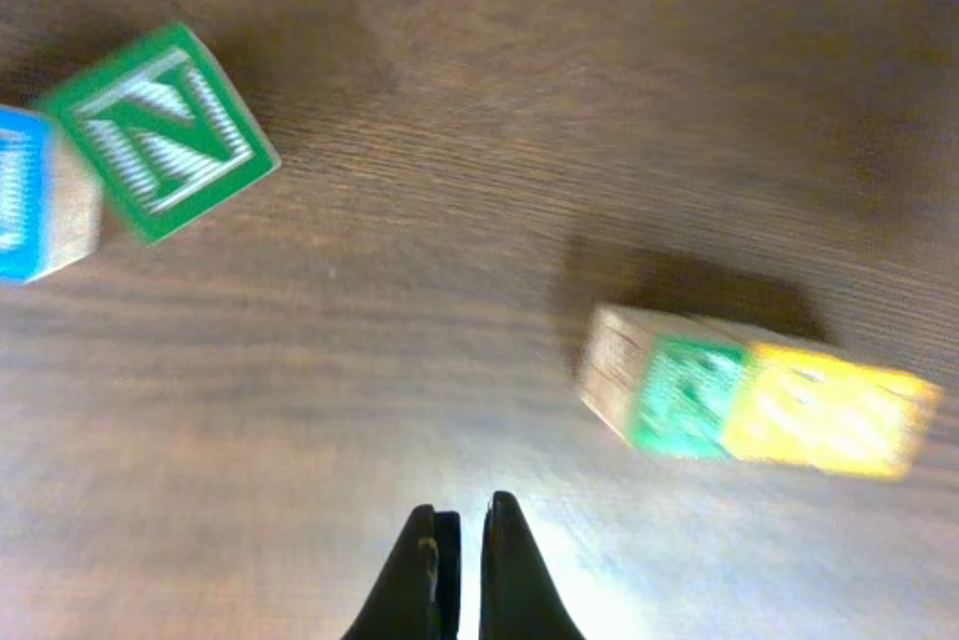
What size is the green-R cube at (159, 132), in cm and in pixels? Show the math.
Actual size ≈ 2.9 cm
Edges: (98, 173), (232, 85)
Apparent size = √((232 − 98)² + (173 − 85)²) = 160 px
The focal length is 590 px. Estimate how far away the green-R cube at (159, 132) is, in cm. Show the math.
Distance from the camera = focal length × actual size ÷ apparent size = 590 × 2.9 ÷ 160 = 10.7 cm
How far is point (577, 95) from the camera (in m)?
0.15
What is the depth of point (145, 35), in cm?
12.7
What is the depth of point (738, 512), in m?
0.20
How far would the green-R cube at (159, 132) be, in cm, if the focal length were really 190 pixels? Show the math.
Distance from the camera = focal length × actual size ÷ apparent size = 190 × 2.9 ÷ 160 = 3.4 cm
